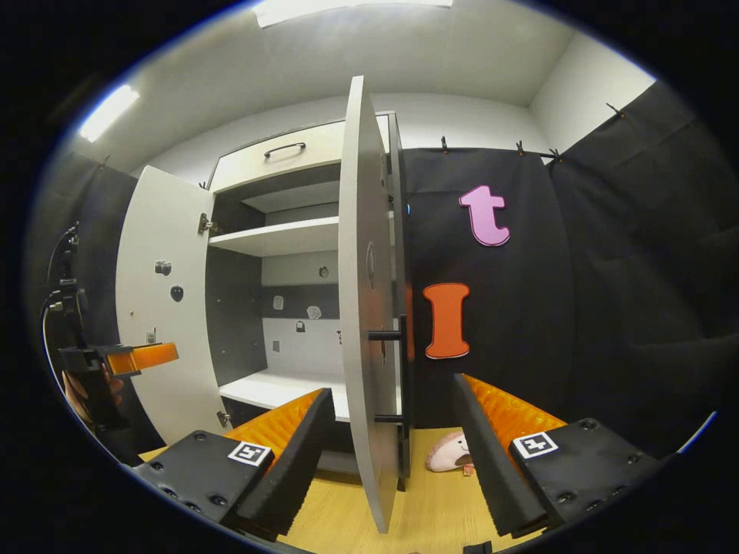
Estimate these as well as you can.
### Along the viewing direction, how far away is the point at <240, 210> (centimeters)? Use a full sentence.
The point at <240, 210> has a depth from the camera of 67.2 centimeters.

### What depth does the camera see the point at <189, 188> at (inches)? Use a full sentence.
Looking through the camera, the point at <189, 188> is about 18.9 inches away.

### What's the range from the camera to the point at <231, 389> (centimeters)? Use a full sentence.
The depth of the point at <231, 389> is 53.1 centimeters.

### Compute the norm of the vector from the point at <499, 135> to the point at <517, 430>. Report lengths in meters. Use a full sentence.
The segment joining the point at <499, 135> and the point at <517, 430> has a length of 2.068 meters.

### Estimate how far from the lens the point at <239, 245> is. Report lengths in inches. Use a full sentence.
The distance from the camera to the point at <239, 245> is 23.5 inches.

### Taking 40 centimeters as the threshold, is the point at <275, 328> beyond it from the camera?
yes

